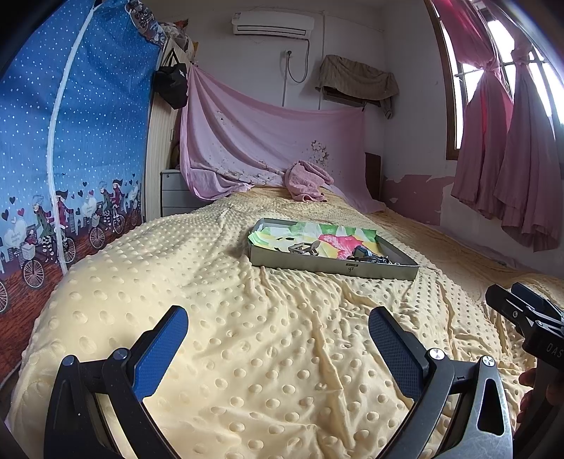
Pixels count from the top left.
Looking at this photo, what's the depth of point 274,228? (Unit: mm)
=> 591
Give the depth of point 441,114 relative to the camera. (Unit: mm)
=> 993
Give me the range from the camera to point 427,136. (Unit: mm)
=> 1205
Quick check: how far is point 187,225 from point 117,113? (Unit: mm)
=> 789
depth from camera for point 218,115
(Unit: mm)
=> 1541
